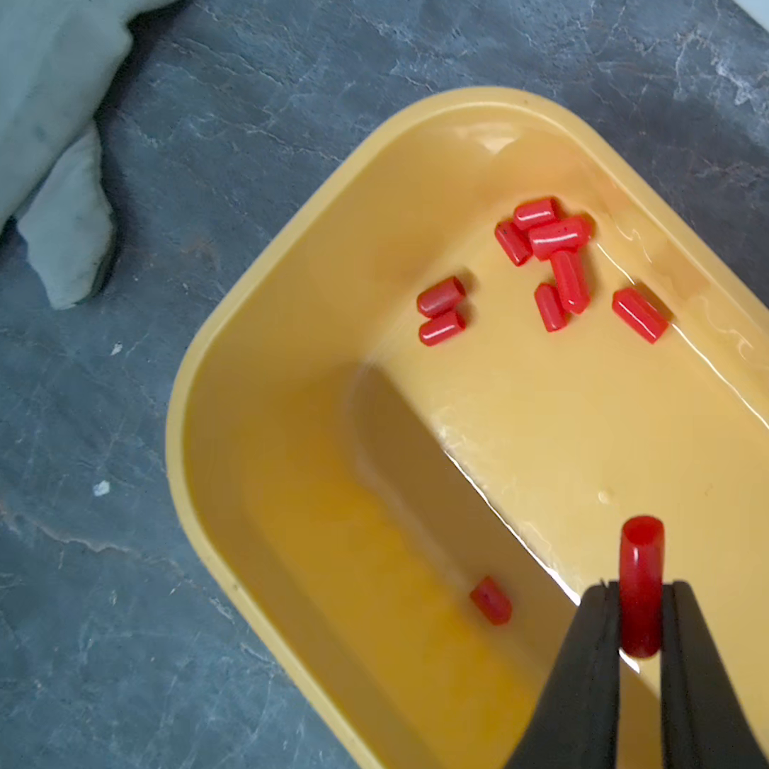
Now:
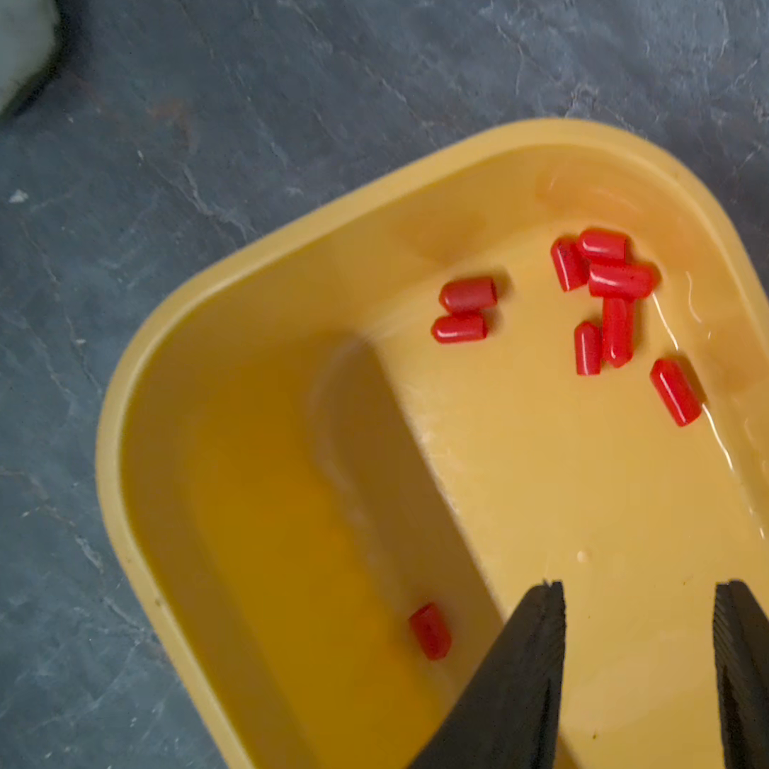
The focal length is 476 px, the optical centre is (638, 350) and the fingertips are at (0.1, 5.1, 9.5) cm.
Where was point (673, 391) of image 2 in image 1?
[636, 314]
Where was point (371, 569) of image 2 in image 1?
[426, 557]
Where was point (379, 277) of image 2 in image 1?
[365, 307]
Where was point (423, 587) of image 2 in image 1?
[475, 563]
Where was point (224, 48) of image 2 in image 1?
[220, 183]
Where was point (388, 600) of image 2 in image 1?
[448, 582]
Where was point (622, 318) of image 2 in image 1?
[570, 267]
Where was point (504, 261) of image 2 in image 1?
[461, 260]
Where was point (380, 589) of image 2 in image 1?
[439, 574]
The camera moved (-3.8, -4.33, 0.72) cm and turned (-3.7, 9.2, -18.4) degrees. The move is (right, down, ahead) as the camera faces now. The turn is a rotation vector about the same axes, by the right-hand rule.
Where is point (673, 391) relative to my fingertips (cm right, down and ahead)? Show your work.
In image 1: (636, 314)
Lens distortion: small
With the camera's turn undone = (636, 314) rotated by (3.7, -9.2, 18.4) degrees = (577, 272)
Disparity in y = 272 − 391 = -119 px
Pixels from centre = 272 − 350 = -78 px
Depth = (focal length × move down − pixels from centre × move ahead) / disparity = (476 × (-4.33) − (-78) × 0.72) / (-119) = (-2061.08 − (-56.16)) / (-119) = -2004.92 / (-119) = 16.8 cm
Right of the camera ≈ 1.2 cm
Down from the camera ≈ 1.3 cm
Offset = (right, down, depth) − fingertips = (1.2, 1.3, 16.8) − (0.1, 5.1, 9.5) = (1.1, -3.8, 7.3) cm
Would the fingertips close on that exact spot? no
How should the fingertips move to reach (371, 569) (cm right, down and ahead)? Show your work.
In image 1: (426, 557)
Lens distortion: small
With the camera's turn undone = (426, 557) rotated by (3.7, -9.2, 18.4) degrees = (277, 445)
Disparity in y = 445 − 569 = -124 px
Pixels from centre = 445 − 350 = 95 px
Depth = (focal length × move down − pixels from centre × move ahead) / disparity = (476 × (-4.33) − 95 × 0.72) / (-124) = (-2061.08 − 68.4) / (-124) = -2129.48 / (-124) = 17.2 cm
Right of the camera ≈ -9.7 cm
Down from the camera ≈ 7.4 cm
Offset = (right, down, depth) − fingertips = (-9.7, 7.4, 17.2) − (0.1, 5.1, 9.5) = (-9.8, 2.3, 7.7) cm
Would the fingertips close on that exact spot? no
